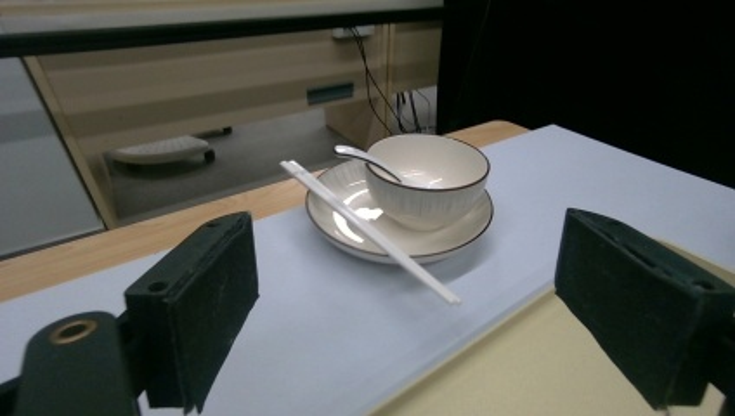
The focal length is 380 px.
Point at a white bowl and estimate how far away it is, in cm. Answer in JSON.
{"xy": [444, 165], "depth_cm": 37.9}
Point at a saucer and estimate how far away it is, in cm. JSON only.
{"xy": [347, 238], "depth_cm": 34.0}
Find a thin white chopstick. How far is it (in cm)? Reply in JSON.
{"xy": [411, 264], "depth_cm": 27.7}
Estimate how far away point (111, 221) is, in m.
1.295
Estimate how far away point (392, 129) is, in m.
1.766
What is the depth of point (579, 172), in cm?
47.9
